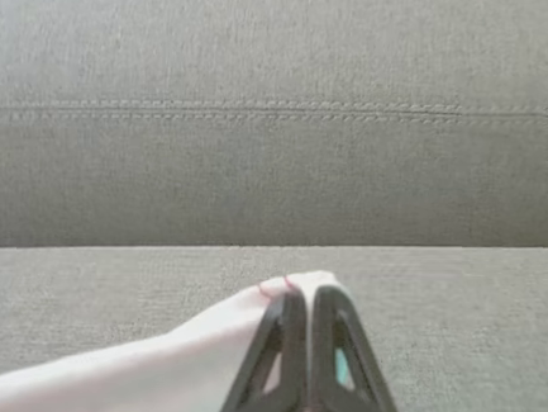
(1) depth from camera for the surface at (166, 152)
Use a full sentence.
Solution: Looking through the camera, the surface at (166, 152) is about 39.5 cm away.
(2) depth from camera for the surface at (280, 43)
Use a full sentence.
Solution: Looking through the camera, the surface at (280, 43) is about 39.9 cm away.
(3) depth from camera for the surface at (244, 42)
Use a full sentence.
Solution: Looking through the camera, the surface at (244, 42) is about 40.3 cm away.
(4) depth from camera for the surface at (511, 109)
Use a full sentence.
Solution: Looking through the camera, the surface at (511, 109) is about 37.0 cm away.
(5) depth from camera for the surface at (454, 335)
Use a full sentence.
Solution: Looking through the camera, the surface at (454, 335) is about 22.2 cm away.
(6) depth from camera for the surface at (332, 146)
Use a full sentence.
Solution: Looking through the camera, the surface at (332, 146) is about 38.1 cm away.
